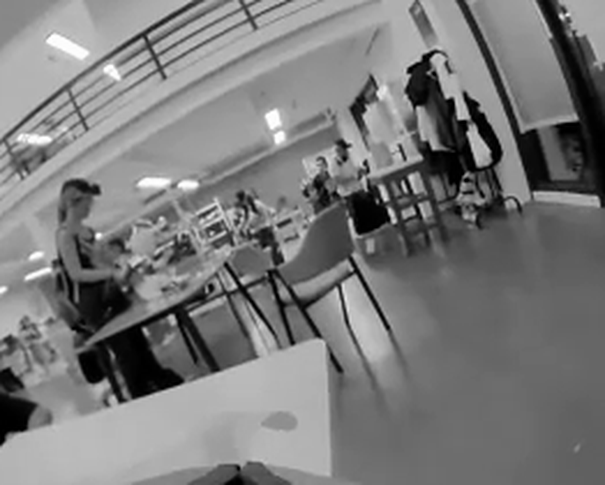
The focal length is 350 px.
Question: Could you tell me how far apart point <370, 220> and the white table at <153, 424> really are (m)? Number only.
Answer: 3.55

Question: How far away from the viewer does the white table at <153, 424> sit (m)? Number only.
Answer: 0.39

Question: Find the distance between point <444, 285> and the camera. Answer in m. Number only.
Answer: 2.43

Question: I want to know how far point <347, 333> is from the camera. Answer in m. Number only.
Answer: 2.30

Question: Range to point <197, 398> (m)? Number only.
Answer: 0.42

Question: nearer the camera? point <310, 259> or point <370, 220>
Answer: point <310, 259>

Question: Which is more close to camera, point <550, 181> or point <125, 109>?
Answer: point <550, 181>

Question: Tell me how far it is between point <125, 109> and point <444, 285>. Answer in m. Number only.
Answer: 4.14

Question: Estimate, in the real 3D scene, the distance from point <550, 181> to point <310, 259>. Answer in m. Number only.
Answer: 3.00

